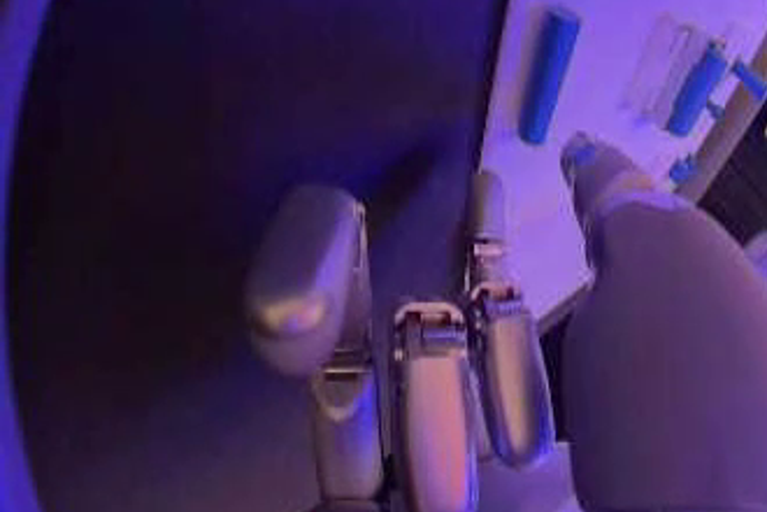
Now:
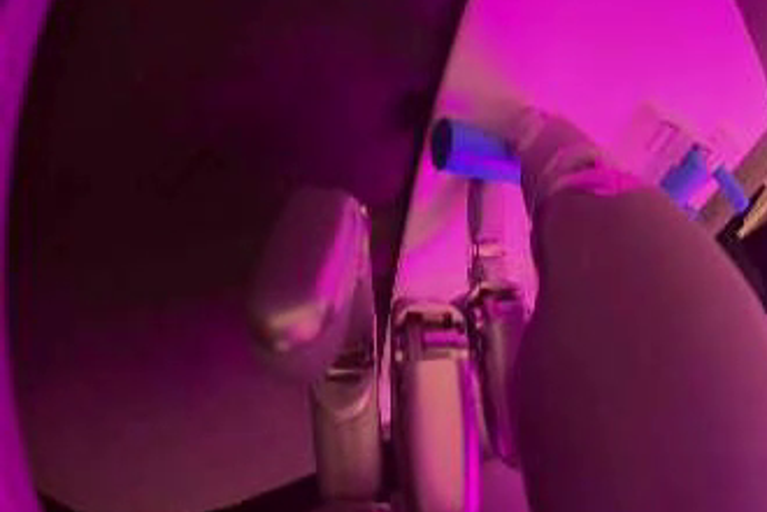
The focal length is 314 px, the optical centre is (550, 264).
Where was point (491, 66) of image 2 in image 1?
[539, 9]
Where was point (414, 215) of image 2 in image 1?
[487, 151]
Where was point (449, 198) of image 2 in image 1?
[514, 130]
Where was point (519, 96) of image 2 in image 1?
hidden
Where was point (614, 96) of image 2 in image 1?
[635, 14]
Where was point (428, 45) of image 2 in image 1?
[489, 2]
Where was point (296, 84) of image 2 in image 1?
[388, 56]
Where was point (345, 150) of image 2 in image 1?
[429, 104]
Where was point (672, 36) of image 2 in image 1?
out of view
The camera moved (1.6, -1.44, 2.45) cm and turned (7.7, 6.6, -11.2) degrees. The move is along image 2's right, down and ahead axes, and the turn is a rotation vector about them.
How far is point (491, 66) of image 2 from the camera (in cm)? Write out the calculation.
Same point in image 1: (539, 9)
Lens distortion: too large to triangulate
Estimated depth ≈ 9.3 cm
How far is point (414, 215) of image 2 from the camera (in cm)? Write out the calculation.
Same point in image 1: (487, 151)
Lens distortion: too large to triangulate
Estimated depth ≈ 12.1 cm
